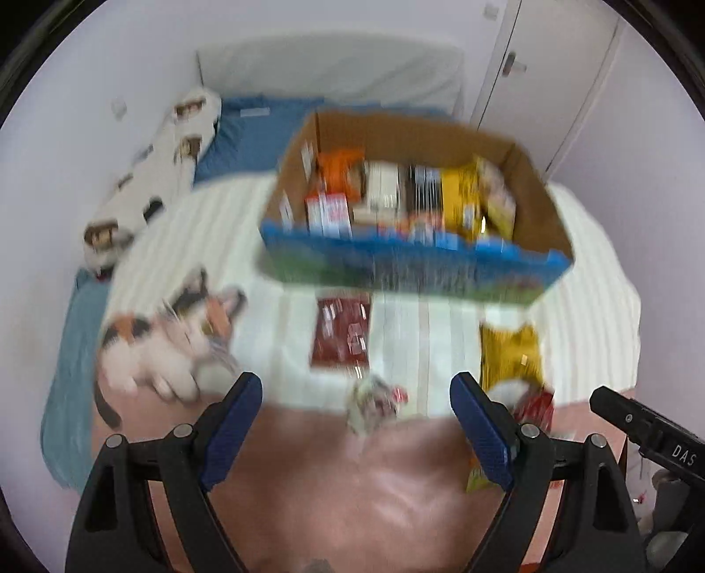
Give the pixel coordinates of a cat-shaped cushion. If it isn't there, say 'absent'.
<168, 344>
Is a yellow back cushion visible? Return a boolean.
False
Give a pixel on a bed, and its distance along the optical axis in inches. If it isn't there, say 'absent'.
<185, 247>, 12.9 in
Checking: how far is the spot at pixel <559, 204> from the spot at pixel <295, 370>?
About 20.8 in
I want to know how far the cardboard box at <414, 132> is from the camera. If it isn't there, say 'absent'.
About 13.5 in
